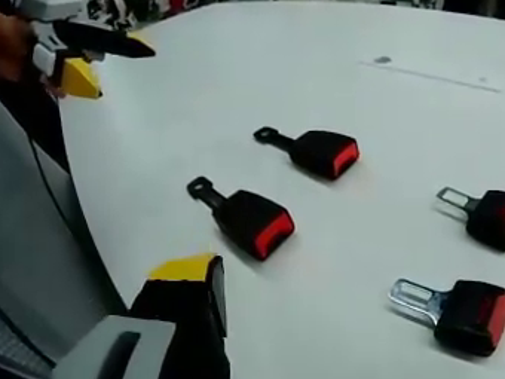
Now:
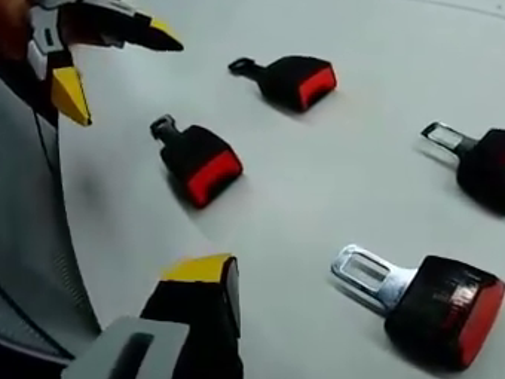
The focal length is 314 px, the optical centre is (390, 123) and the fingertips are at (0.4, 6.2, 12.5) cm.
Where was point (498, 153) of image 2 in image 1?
[496, 208]
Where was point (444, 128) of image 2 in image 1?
[454, 191]
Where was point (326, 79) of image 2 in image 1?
[352, 153]
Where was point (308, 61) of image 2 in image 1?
[335, 136]
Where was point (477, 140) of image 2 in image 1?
[479, 199]
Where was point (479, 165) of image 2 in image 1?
[482, 218]
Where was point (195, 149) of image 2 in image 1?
[253, 212]
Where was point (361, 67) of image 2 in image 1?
[374, 139]
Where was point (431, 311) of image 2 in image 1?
[466, 314]
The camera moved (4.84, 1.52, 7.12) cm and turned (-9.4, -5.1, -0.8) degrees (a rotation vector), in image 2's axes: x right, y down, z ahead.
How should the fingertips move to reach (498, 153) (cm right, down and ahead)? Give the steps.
Match in image 1: (496, 208)
Lens distortion: too large to triangulate
Estimated depth ≈ 19.4 cm
Right of the camera ≈ 6.9 cm
Down from the camera ≈ 1.9 cm
Offset = (right, down, depth) - fingertips = (6.9, 1.9, 19.4) - (0.4, 6.2, 12.5) = (6.5, -4.3, 6.9) cm
Is that point where the fingertips would close? no
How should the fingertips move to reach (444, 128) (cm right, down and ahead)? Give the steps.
Match in image 1: (454, 191)
Lens distortion: small
Corrected for the turn = (454, 191) rotated by (9.4, 5.1, 0.8) degrees = (481, 140)
Parallax in x = 481 - 444 = 37 px
Pixels from centre = 481 - 390 = 91 px
Depth = (focal length * move right - pixels from centre * move ahead) / parallax = (314 * 4.84 - 91 * 7.12) / 37 = (1519.76 - 647.92) / 37 = 871.84 / 37 = 23.6 cm
Right of the camera = (x - centre x) * depth / focal length = (444 - 390) * 23.6 / 314 = 4.1 cm
Down from the camera = (y - centre y) * depth / focal length = (128 - 123) * 23.6 / 314 = 0.4 cm
Offset = (right, down, depth) - fingertips = (4.1, 0.4, 23.6) - (0.4, 6.2, 12.5) = (3.7, -5.8, 11.1) cm
Is that point where the fingertips would close? no
